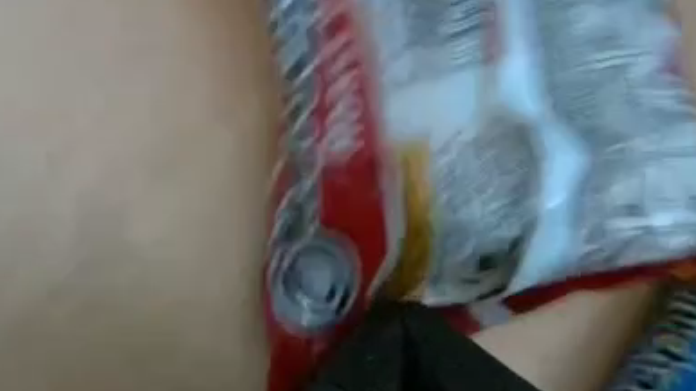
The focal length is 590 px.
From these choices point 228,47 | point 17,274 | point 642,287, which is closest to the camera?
point 17,274

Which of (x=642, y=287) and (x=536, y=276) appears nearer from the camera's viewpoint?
(x=536, y=276)

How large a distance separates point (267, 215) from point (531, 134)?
0.162 feet

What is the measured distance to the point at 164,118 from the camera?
0.341 ft

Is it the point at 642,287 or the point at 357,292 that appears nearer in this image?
the point at 357,292

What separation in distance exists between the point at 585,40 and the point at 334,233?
59 mm

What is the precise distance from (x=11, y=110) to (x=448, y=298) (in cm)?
7.8

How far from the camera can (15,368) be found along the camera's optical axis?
0.278 feet

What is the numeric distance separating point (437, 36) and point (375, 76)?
0.043 ft

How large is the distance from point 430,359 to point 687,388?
0.263 ft

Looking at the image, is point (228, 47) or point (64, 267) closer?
point (64, 267)

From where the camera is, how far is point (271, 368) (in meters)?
0.10

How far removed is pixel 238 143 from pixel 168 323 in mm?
35

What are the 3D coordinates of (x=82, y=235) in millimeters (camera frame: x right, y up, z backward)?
(-43, -6, -93)

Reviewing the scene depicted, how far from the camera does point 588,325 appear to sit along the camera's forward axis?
139 mm

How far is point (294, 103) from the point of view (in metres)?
0.10

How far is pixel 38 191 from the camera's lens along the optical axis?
0.301 ft

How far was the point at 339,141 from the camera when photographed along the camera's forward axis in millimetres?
97

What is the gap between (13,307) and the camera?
86mm

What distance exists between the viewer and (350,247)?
0.317 ft

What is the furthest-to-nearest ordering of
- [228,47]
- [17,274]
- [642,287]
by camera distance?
[642,287] > [228,47] > [17,274]

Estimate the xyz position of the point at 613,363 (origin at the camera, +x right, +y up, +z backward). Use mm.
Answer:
(65, -41, -141)

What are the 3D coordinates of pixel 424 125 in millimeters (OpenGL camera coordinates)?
(13, 12, -99)
